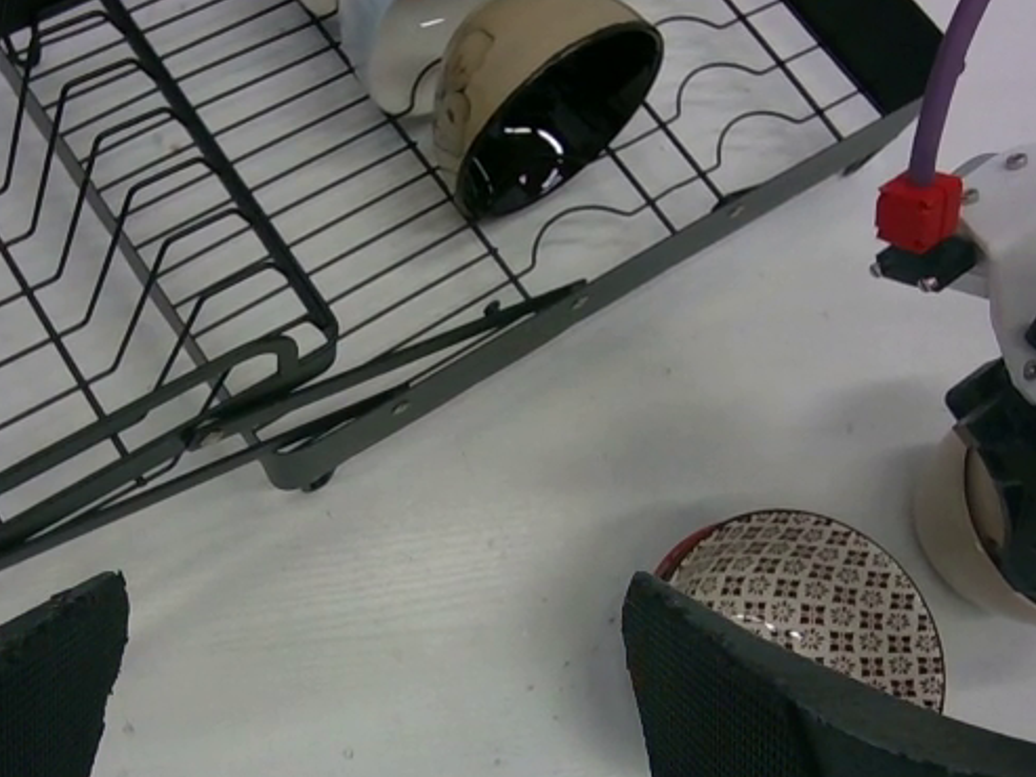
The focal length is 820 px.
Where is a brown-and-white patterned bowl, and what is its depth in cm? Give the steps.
Location: (805, 582)
Endpoints: (697, 531), (939, 644)
Size in the image = √((939 − 697)² + (644 − 531)²) = 267 px
Physical size ≈ 10.2 cm
Distance = focal length × physical size / size in the image = 820 × 10.2 / 267 = 31.3 cm
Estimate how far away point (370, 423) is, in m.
0.341
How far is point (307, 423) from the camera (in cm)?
31.8
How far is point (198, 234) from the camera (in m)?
0.400
